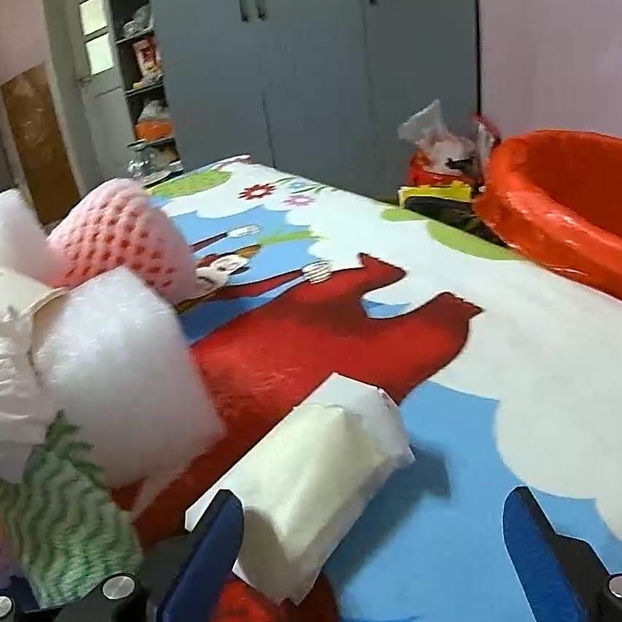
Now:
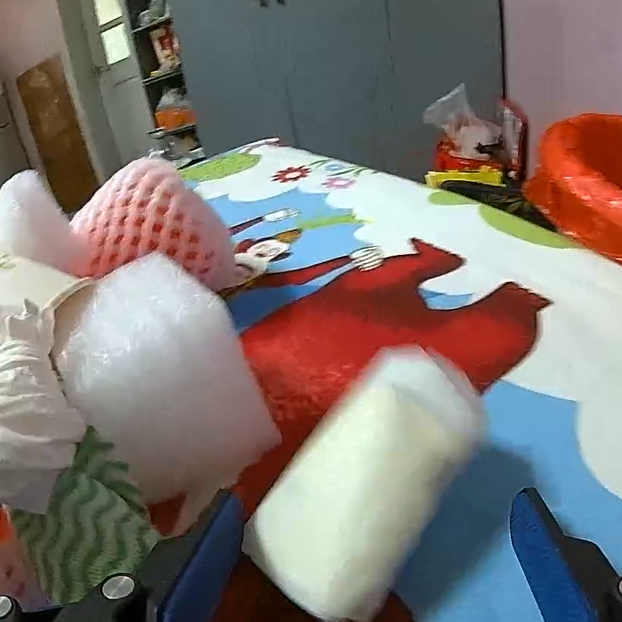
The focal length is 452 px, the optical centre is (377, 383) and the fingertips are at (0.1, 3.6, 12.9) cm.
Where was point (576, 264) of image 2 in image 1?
[519, 275]
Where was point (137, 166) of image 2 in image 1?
[109, 187]
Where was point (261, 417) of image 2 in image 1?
[209, 414]
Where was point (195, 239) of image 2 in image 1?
[158, 255]
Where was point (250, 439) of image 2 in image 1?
[200, 433]
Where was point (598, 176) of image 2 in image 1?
[538, 190]
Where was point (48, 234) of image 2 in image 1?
[29, 249]
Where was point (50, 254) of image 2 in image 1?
[30, 266]
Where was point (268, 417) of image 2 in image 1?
[216, 414]
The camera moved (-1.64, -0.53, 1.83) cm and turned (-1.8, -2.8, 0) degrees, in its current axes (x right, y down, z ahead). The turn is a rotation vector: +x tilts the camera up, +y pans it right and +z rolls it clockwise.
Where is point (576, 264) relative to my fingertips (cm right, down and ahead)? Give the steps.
Match in image 1: (519, 275)
Lens distortion: too large to triangulate
Depth: about 21.6 cm
Right of the camera: about 10.4 cm
Down from the camera: about -6.3 cm
From the fingertips = (right, down, depth) - fingertips = (10.4, -6.3, 21.6) - (0.1, 3.6, 12.9) = (10.3, -9.9, 8.7) cm
Between the fingers? no
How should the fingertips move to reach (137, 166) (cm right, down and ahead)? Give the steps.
Match in image 1: (109, 187)
Lens distortion: too large to triangulate
Depth: about 17.8 cm
Right of the camera: about -11.7 cm
Down from the camera: about -10.5 cm
From the fingertips = (right, down, depth) - fingertips = (-11.7, -10.5, 17.8) - (0.1, 3.6, 12.9) = (-11.8, -14.1, 4.9) cm
Between the fingers? no
